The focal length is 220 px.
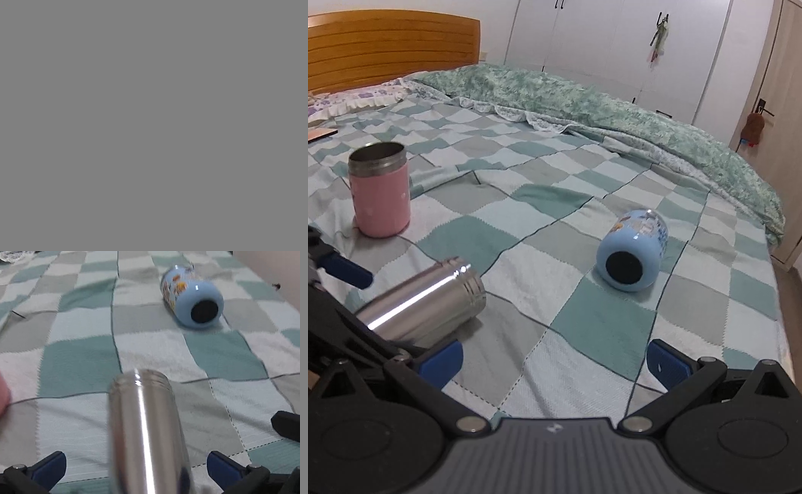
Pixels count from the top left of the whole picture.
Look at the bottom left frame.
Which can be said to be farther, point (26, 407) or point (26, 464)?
point (26, 407)

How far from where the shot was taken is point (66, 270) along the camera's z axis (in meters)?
0.52

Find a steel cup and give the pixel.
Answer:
[145,444]

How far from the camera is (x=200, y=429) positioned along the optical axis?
0.21 metres

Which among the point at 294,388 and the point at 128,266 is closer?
the point at 294,388

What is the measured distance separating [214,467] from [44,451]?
0.506ft

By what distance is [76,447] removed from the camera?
0.628 ft

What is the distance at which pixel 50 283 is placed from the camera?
17.99 inches

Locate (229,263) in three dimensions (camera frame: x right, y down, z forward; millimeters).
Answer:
(247, -344, 598)

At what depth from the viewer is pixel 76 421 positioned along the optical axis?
0.21 metres

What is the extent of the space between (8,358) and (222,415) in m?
0.29

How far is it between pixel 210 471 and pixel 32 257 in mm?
831

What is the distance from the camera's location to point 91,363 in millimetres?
270

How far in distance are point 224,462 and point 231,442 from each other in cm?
9.8

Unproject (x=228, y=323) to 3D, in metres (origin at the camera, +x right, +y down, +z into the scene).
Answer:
(0.134, -0.086, 0.358)

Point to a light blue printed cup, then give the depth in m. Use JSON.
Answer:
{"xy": [193, 300], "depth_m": 0.309}

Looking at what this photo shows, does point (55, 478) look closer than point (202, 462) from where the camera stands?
Yes

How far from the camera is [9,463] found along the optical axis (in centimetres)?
16.9

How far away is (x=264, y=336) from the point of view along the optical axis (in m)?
0.34
